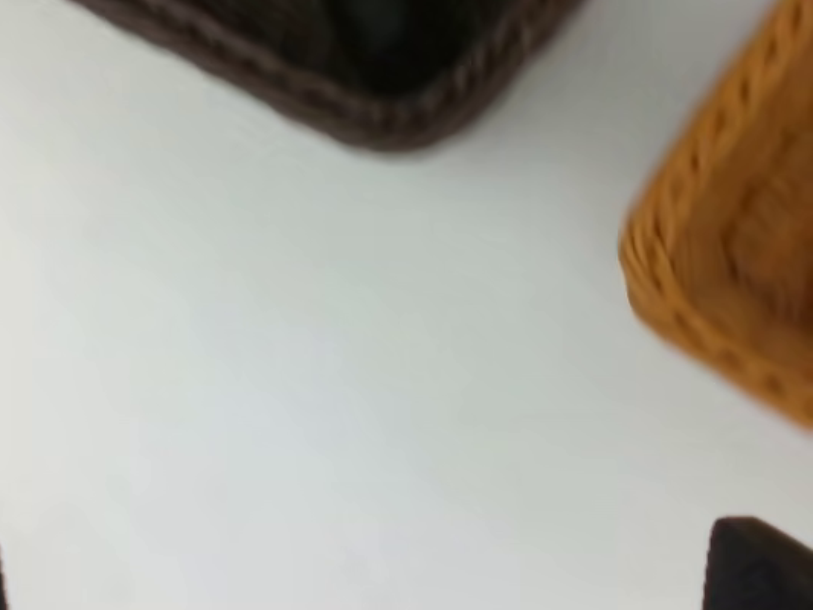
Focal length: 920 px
Measured from the fingertips, the orange basket near 728,266 is 8.6 inches away.
